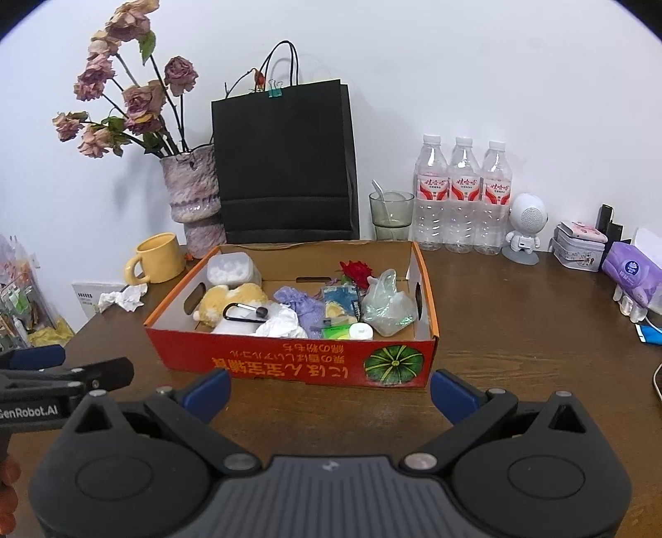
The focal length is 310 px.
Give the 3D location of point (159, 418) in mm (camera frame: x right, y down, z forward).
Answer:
(-46, 32, 68)

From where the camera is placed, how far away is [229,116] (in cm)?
46.5

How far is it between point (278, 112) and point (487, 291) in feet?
1.505

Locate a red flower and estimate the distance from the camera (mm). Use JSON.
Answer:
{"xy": [356, 269], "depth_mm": 445}

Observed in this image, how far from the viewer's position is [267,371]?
0.322 metres

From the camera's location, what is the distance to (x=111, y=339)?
0.419 metres

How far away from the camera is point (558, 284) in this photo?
0.455 m

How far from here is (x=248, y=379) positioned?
340 millimetres

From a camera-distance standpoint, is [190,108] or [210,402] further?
[190,108]

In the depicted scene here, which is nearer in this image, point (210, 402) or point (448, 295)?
point (210, 402)

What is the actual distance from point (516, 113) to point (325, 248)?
0.462 m

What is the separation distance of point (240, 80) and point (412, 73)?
1.103ft

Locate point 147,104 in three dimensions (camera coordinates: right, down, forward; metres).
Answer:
(-0.311, -0.325, 0.372)

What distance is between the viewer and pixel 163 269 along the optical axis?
556 mm

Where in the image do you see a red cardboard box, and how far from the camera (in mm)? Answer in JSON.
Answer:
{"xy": [290, 364], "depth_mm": 311}

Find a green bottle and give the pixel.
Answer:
[344, 331]

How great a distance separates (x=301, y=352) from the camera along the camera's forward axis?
297mm

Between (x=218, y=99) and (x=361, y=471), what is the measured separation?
71.3 centimetres

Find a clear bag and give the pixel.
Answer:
(387, 306)

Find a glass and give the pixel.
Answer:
[389,215]

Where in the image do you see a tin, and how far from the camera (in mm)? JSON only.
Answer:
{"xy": [579, 244], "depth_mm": 468}

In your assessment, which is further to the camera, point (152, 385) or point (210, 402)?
point (152, 385)

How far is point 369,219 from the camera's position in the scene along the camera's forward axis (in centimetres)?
63.0
